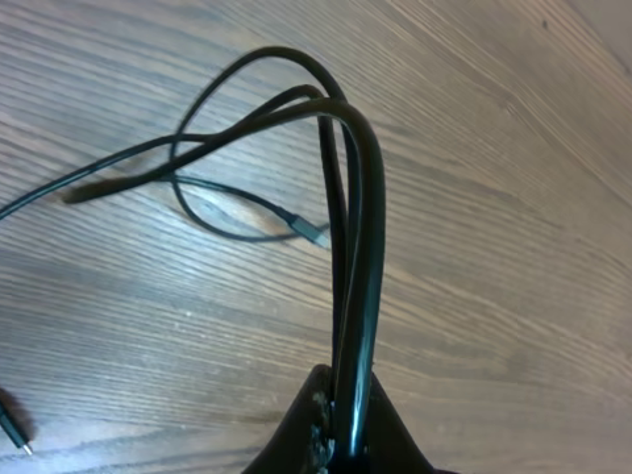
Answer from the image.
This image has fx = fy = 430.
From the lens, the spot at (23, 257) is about 0.263 m away.
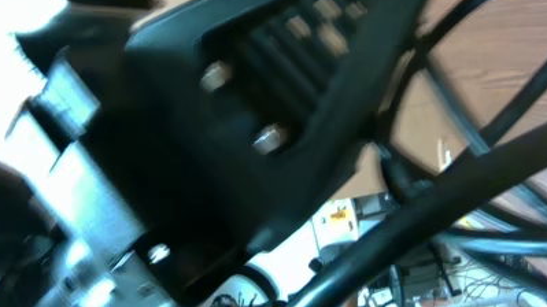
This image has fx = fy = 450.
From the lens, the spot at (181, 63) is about 0.113 m away.
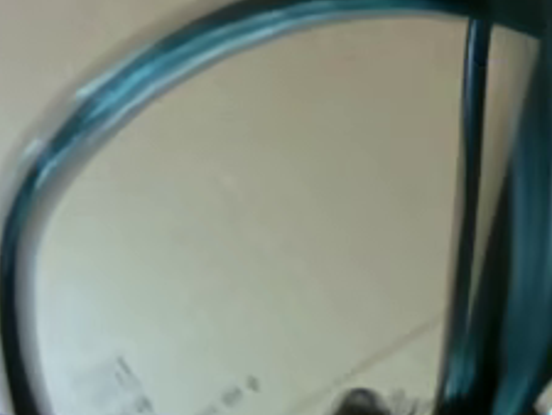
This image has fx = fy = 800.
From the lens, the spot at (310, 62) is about 0.866 m away.
